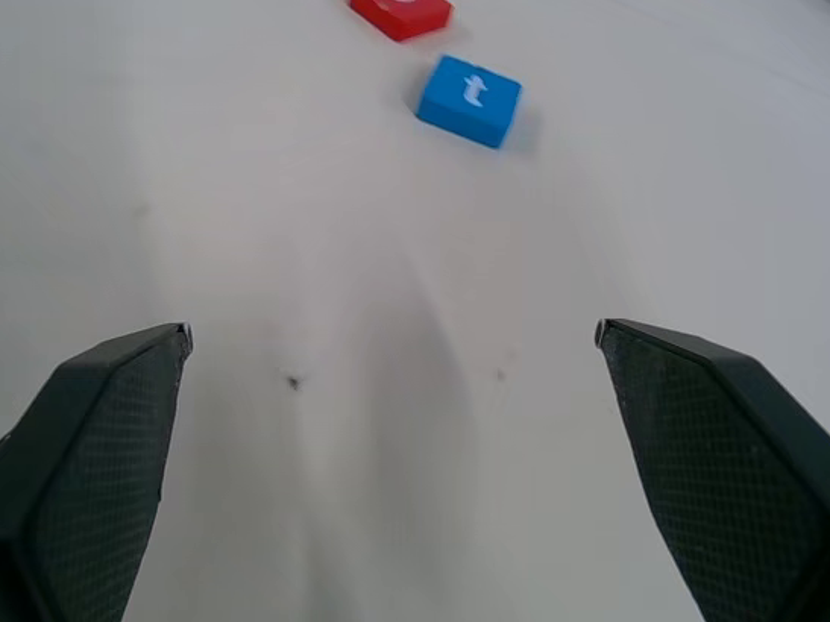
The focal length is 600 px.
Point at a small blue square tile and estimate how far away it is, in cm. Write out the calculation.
Location: (469, 100)
Edges: (426, 84), (511, 117)
Size in pixels = sqrt((511 - 426)**2 + (117 - 84)**2) = 91 px
True size ~ 3.4 cm
Distance from the camera = focal length * true size / size in pixels = 600 * 3.4 / 91 = 22.4 cm
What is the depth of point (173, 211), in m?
0.177
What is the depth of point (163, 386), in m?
0.092
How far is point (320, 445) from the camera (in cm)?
14.3
